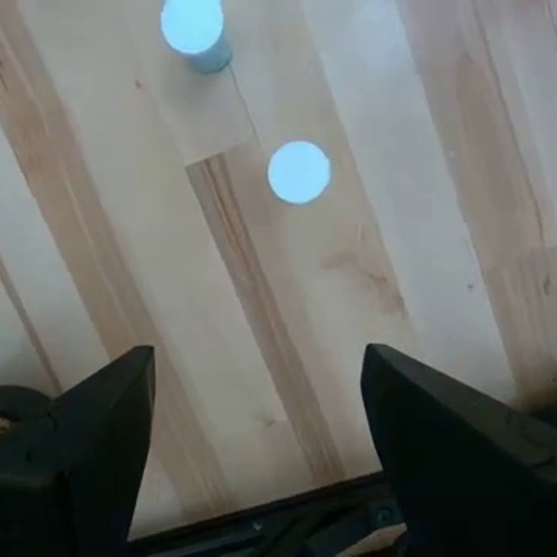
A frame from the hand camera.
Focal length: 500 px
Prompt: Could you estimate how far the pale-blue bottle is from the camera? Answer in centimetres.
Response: 21.5

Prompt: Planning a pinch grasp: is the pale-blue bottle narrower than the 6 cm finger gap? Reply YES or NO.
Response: YES

